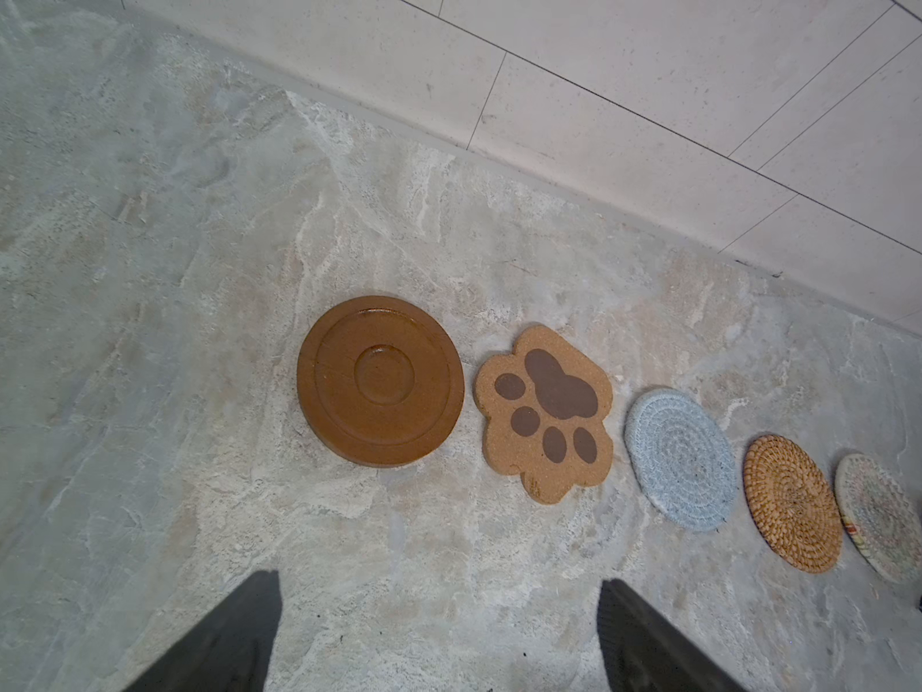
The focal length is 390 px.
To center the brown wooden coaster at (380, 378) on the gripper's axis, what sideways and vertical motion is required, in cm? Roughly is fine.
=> Left by 4 cm and down by 4 cm.
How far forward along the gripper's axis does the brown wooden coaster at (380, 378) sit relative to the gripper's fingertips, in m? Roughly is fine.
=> 0.16 m.
